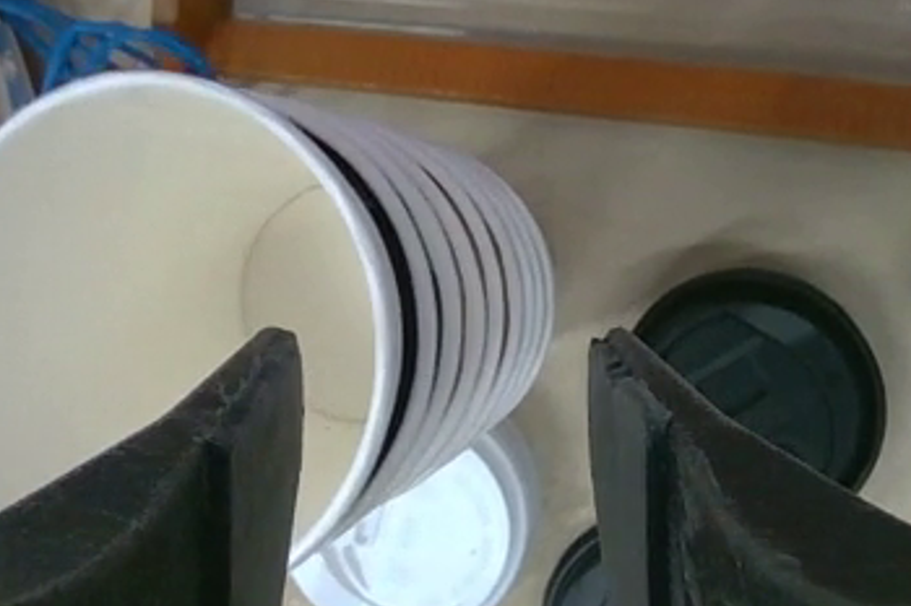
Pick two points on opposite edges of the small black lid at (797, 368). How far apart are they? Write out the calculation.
True size ≈ 7.8 cm
Opposite edges: (677, 289), (883, 426)
Size in pixels = √((883 - 677)² + (426 - 289)²) = 247 px
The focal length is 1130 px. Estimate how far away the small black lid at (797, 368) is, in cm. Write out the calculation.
Depth = focal length · true size / size in pixels = 1130 · 7.8 / 247 = 35.7 cm
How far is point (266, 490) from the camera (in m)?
0.117
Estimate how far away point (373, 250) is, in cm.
17.6
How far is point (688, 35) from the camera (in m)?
0.399
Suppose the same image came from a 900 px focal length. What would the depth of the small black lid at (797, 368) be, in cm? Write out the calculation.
Depth = focal length · true size / size in pixels = 900 · 7.8 / 247 = 28.4 cm
